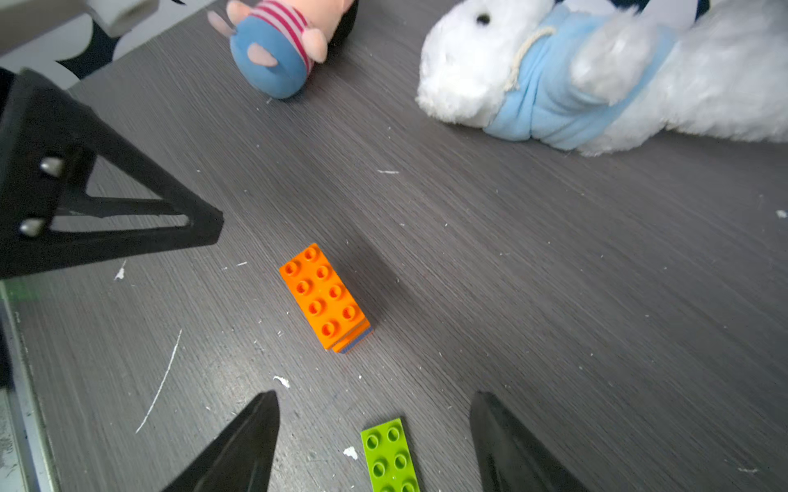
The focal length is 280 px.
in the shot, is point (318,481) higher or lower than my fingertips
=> lower
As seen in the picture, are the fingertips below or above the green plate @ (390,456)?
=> above
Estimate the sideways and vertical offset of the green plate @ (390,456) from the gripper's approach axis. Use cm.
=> 0.5 centimetres to the right, 12.3 centimetres down
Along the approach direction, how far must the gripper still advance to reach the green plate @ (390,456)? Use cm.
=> ~5.1 centimetres
